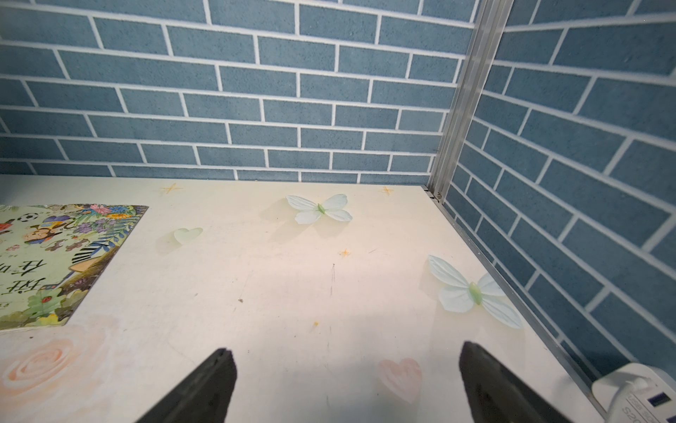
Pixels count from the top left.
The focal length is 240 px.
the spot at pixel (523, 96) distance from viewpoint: 33 centimeters
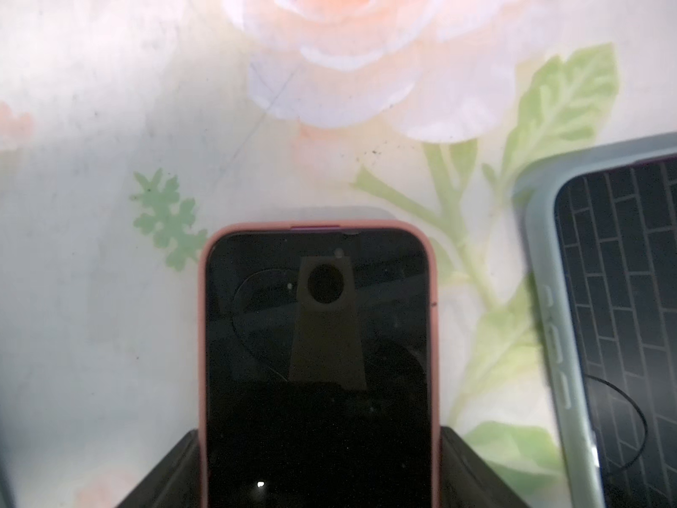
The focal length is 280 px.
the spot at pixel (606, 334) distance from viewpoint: 9 centimeters
